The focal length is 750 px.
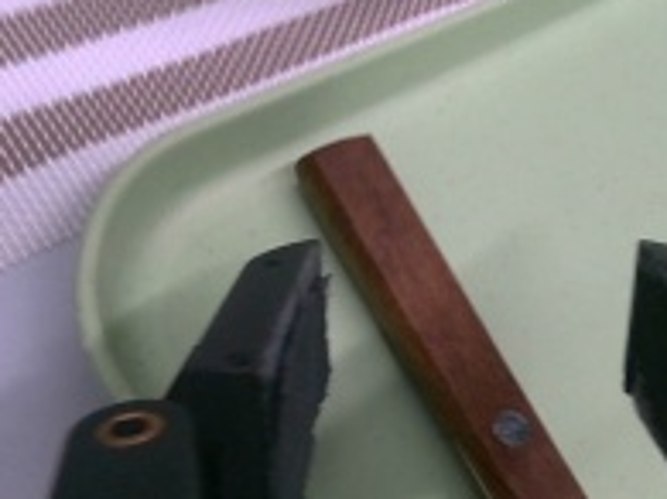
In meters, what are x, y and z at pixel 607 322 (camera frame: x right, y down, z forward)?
(0.057, 0.015, 0.149)

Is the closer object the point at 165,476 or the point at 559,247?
the point at 165,476

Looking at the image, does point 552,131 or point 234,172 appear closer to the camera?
point 234,172

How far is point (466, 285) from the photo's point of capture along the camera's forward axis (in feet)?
0.476

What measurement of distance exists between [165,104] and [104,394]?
5.9 centimetres

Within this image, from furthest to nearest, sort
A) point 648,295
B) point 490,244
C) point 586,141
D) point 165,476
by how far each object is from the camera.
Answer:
point 586,141 → point 490,244 → point 648,295 → point 165,476

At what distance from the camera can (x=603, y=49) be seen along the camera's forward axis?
0.617 ft

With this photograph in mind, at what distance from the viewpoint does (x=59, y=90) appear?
0.147m

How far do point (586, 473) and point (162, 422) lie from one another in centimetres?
9.1

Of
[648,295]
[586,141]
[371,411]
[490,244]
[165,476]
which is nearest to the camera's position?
[165,476]

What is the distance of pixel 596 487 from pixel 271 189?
82 millimetres

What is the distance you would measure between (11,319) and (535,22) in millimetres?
135

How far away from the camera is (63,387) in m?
0.122

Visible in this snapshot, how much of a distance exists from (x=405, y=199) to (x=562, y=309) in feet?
0.131

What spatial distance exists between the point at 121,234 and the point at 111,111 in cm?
3.2

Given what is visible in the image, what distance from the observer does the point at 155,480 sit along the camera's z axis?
6.2cm

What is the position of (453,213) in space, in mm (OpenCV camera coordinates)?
(25, -7, 152)

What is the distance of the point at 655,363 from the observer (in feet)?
0.301

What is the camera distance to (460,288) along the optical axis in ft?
0.443

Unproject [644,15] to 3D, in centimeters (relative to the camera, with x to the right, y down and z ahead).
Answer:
(8.7, -6.6, 19.9)

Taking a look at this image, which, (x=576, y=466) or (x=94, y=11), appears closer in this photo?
(x=576, y=466)

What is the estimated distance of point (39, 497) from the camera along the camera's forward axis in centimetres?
11.4

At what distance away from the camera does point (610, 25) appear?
7.61 inches
